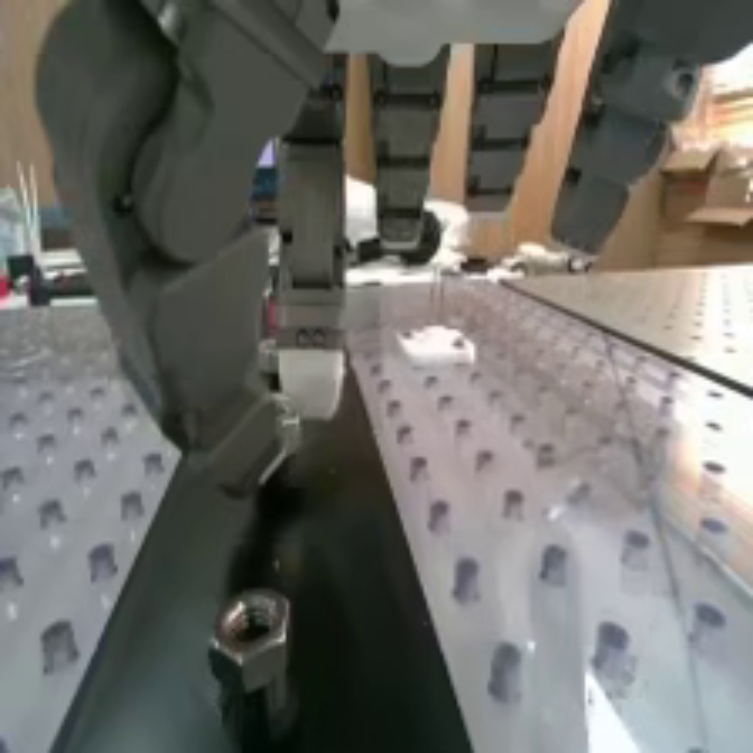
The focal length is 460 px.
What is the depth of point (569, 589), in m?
0.114
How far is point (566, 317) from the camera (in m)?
0.350
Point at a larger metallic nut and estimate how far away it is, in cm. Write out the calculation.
Pixel: (250, 640)
Edges: (213, 642), (287, 642)
Size in the image = 287 − 213 = 74 px
Actual size ≈ 1.2 cm
Distance = focal length × actual size / size in the image = 460 × 1.2 / 74 = 7.5 cm
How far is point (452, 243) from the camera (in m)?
1.230
